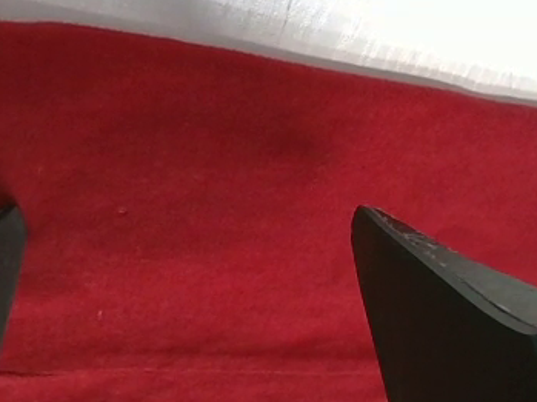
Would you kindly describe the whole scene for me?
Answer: A piece of red fabric fills most of the view, with a whitish surface beyond it along the top. Dark parts that look like gripper fingers reach in from the left edge and the lower right corner.
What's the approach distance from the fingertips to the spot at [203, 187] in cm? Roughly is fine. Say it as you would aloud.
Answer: one centimetre
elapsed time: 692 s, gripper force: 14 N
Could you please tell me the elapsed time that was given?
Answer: The elapsed time given is 692 s.
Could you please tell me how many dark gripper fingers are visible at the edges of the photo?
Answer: Two gripper fingers
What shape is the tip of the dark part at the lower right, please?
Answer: Tapered, narrowing to a blunt point
